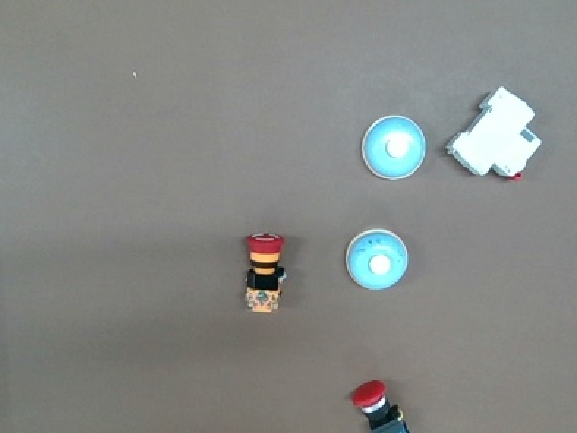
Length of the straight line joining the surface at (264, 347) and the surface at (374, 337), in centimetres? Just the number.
11.9
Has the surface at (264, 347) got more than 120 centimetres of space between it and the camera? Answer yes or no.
no
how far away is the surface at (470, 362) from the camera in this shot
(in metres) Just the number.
0.595
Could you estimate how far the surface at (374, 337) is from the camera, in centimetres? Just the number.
60.1
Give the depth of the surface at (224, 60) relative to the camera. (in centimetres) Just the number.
58.7
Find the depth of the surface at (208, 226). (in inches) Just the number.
23.8
